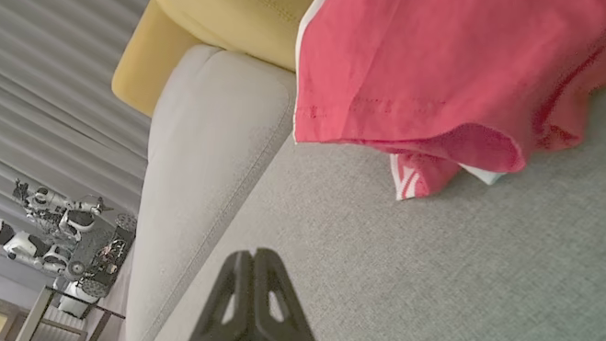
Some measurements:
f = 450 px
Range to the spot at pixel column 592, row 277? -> about 15.3 cm
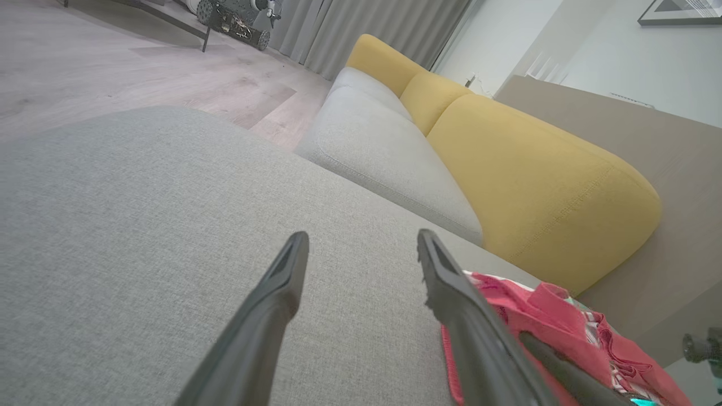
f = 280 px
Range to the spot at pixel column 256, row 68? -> about 221.5 cm
